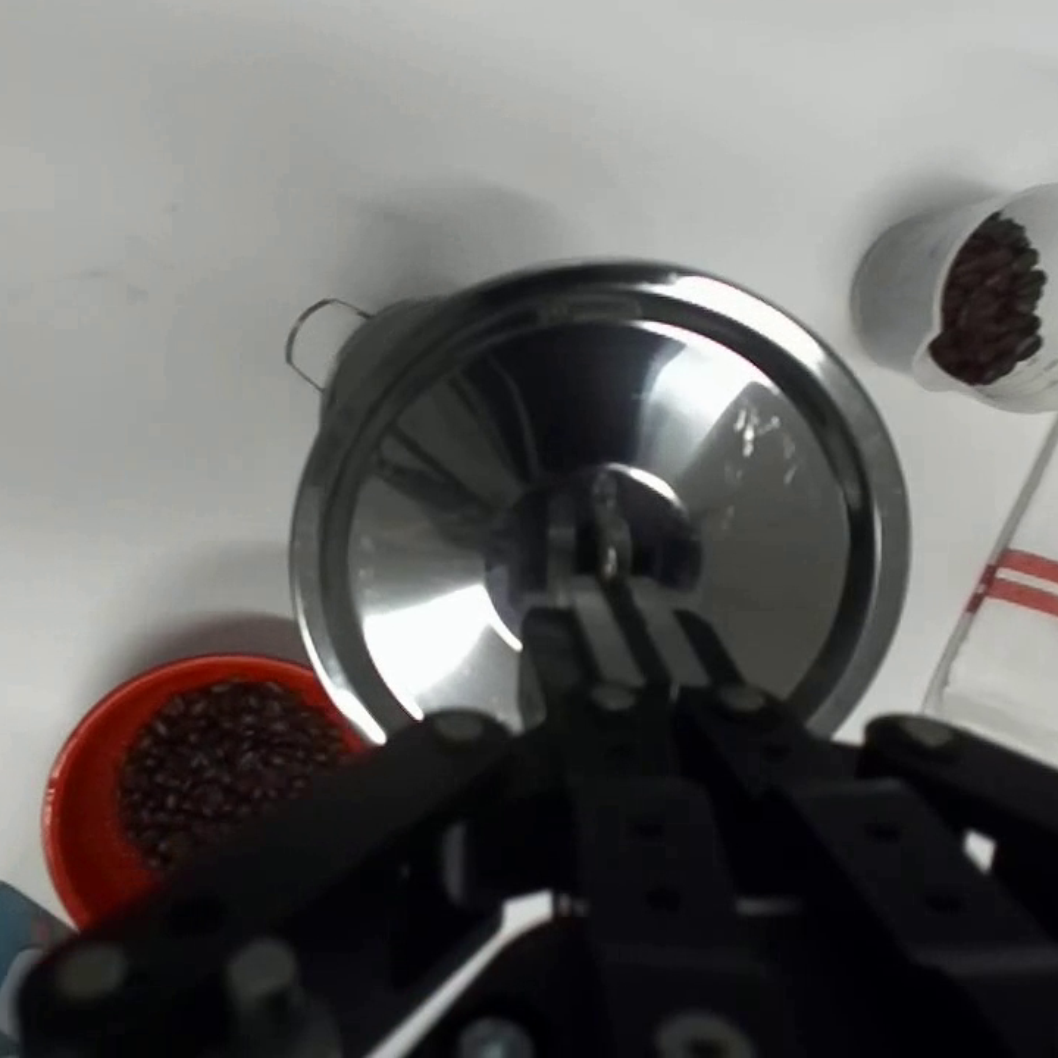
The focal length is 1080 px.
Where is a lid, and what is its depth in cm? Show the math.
Location: (579, 376)
Opposite edges: (297, 506), (902, 492)
Apparent size = sqrt((902 - 297)**2 + (506 - 492)**2) = 605 px
Real size ~ 10.2 cm
Depth = focal length * real size / apparent size = 1080 * 10.2 / 605 = 18.2 cm
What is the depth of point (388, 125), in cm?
45.6
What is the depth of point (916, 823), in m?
0.100
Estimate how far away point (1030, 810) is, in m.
0.110
